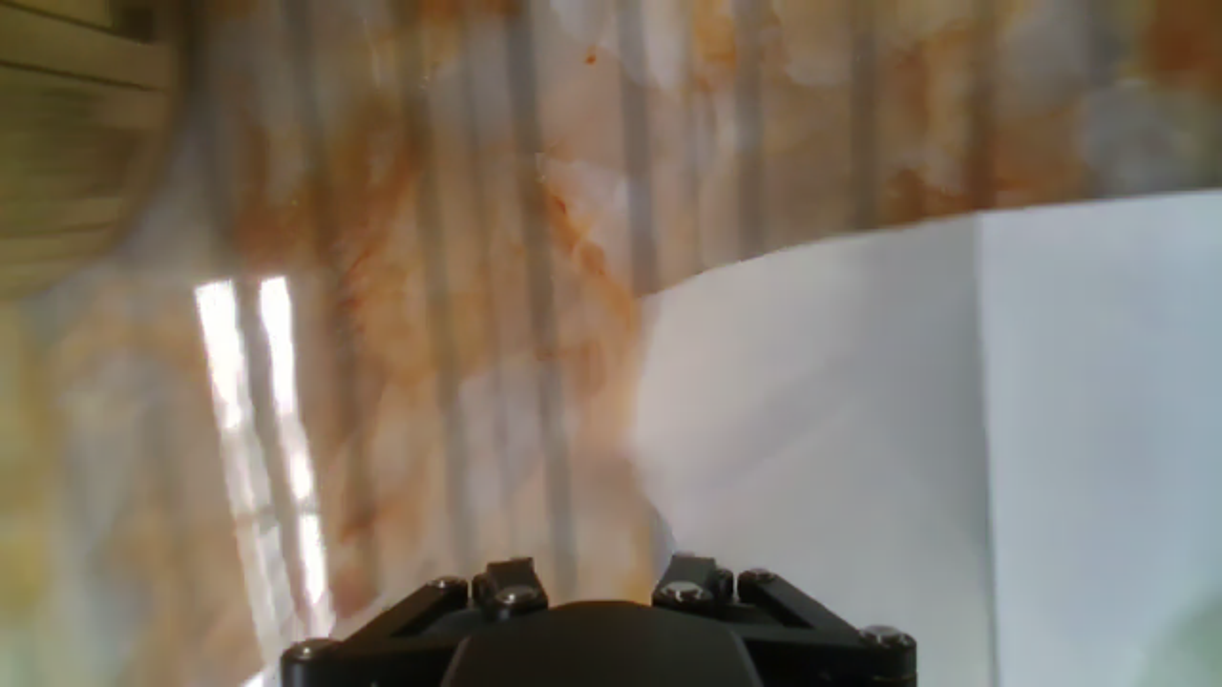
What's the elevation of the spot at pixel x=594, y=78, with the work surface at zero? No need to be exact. around 0.00 metres
